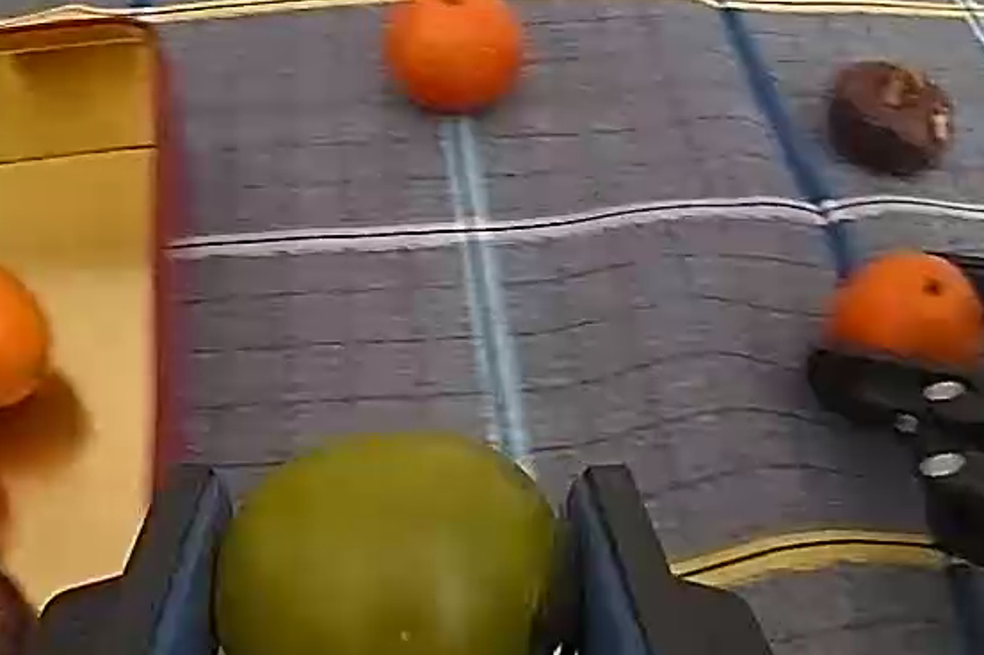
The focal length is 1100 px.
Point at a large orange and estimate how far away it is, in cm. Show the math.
Pixel: (452, 32)
Endpoints: (383, 47), (524, 47)
Span in pixels = 524 - 383 = 141 px
Physical span ≈ 4.2 cm
Depth = focal length × physical span / span in pixels = 1100 × 4.2 / 141 = 32.8 cm
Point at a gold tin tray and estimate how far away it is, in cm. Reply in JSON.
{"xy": [8, 145], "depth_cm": 30.5}
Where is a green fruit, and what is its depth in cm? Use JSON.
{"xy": [383, 570], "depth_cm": 9.9}
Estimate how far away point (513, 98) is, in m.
0.34
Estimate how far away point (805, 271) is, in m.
0.29
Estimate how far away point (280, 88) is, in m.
0.35
